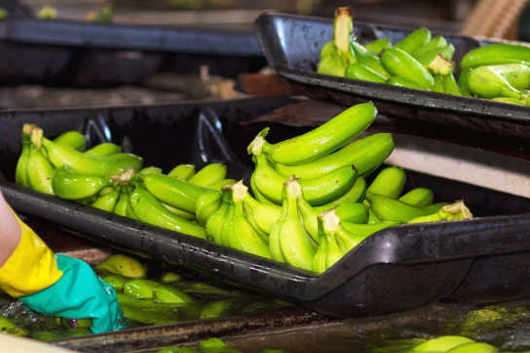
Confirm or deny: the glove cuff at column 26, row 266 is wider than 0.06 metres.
Yes.
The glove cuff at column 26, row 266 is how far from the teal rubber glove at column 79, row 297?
0.10 metres.
